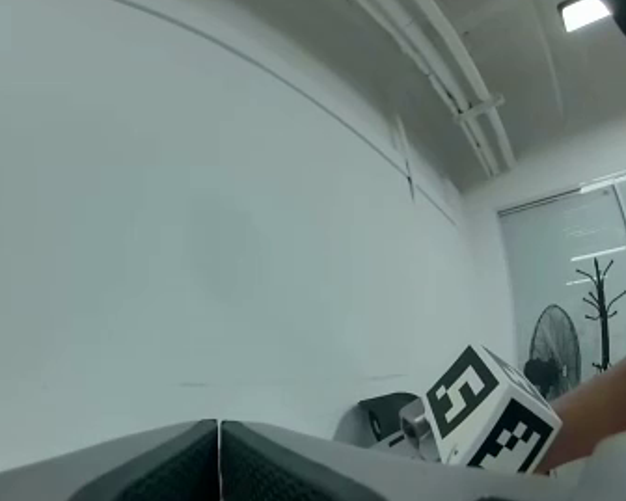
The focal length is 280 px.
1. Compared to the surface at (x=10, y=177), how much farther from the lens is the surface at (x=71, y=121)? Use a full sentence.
In this image, the surface at (x=71, y=121) is behind the surface at (x=10, y=177) by roughly 12cm.
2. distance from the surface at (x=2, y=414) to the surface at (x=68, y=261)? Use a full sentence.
The segment joining the surface at (x=2, y=414) and the surface at (x=68, y=261) has a length of 31cm.
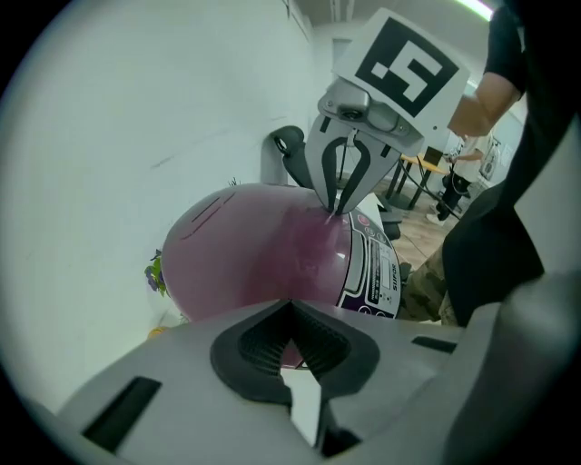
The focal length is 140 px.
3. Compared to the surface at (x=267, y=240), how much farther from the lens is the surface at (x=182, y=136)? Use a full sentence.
In this image, the surface at (x=182, y=136) is behind the surface at (x=267, y=240) by roughly 12cm.
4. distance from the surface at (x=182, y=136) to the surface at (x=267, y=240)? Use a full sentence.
The segment joining the surface at (x=182, y=136) and the surface at (x=267, y=240) has a length of 39cm.
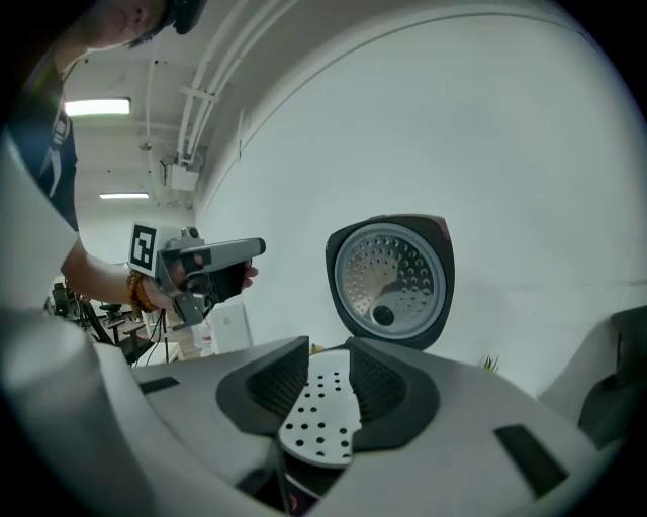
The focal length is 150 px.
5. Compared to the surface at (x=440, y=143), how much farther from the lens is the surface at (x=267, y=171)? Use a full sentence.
In this image, the surface at (x=267, y=171) is behind the surface at (x=440, y=143) by roughly 51cm.
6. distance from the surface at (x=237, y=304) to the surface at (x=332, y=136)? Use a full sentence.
The segment joining the surface at (x=237, y=304) and the surface at (x=332, y=136) has a length of 127cm.
